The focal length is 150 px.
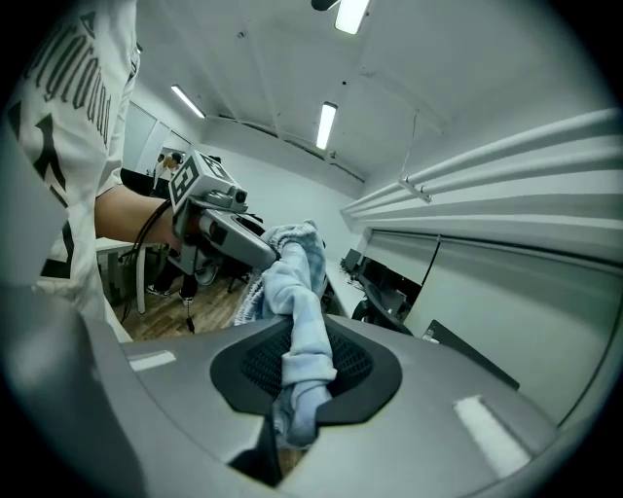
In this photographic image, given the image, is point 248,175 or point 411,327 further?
point 248,175

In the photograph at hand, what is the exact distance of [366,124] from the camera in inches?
82.47

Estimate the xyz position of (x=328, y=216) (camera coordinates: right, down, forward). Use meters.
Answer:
(0.452, -0.792, 3.986)

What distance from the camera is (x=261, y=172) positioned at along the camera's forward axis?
12.231 ft

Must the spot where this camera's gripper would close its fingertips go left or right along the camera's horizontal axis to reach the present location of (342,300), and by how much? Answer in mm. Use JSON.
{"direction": "right", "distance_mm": 315}

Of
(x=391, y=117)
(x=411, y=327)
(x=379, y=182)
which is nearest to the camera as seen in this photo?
(x=411, y=327)

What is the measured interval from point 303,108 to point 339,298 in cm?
346.0

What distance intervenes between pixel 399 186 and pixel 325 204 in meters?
2.729

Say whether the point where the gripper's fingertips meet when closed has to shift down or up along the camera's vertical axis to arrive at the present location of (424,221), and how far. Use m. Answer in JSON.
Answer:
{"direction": "up", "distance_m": 0.341}

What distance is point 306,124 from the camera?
280.5 cm

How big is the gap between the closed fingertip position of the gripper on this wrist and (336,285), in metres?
1.847

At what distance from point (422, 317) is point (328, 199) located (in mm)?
3461

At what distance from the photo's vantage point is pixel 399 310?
1611 millimetres

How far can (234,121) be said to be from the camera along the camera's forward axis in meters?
3.257

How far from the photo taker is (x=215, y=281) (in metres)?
2.081

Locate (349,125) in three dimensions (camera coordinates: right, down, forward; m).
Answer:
(0.727, -2.295, 2.325)

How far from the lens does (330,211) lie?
398.4 centimetres

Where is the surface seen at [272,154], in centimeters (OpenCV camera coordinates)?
(-114.1, -259.8, 372.7)

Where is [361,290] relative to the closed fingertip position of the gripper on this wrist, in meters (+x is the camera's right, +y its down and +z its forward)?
(0.718, 0.598, 1.894)

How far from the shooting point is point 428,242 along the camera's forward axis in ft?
5.172

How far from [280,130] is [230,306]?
12.962 ft

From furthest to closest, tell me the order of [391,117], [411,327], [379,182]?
[379,182] > [391,117] > [411,327]

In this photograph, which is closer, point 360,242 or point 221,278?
point 221,278

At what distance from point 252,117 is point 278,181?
81.49 inches

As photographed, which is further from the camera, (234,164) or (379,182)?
(234,164)

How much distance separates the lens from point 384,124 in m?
1.891

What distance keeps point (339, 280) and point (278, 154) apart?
3768mm
